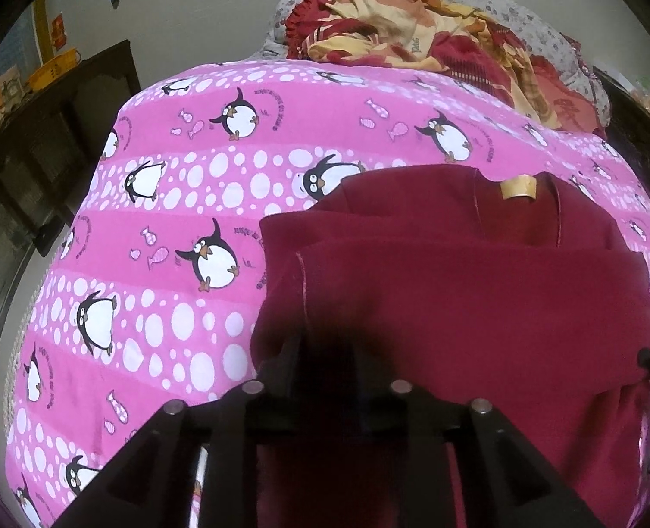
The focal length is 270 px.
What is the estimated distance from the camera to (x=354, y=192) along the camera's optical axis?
180 mm

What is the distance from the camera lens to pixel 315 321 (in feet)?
0.39

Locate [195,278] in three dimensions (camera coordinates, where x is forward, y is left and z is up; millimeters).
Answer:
(175, 93, -10)

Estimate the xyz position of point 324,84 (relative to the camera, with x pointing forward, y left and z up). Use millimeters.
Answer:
(208, 1, 169)

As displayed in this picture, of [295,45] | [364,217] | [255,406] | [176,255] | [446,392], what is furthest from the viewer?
[295,45]

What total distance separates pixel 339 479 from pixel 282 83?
0.967ft

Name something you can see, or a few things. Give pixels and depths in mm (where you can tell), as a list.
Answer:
- crumpled red-and-yellow blanket (400, 25)
- maroon shirt (482, 305): 123 mm

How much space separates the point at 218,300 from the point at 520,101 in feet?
2.69

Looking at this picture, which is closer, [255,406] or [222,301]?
[255,406]

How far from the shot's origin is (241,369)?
0.15 meters

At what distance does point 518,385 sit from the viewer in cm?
10.7

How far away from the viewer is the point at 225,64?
1.012 feet

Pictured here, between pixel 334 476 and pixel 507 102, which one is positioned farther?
pixel 507 102

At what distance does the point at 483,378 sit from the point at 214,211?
0.22m

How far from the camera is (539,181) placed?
6.84 inches

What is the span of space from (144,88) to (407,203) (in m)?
1.75

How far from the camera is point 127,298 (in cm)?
16.1

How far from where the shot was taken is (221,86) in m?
0.21
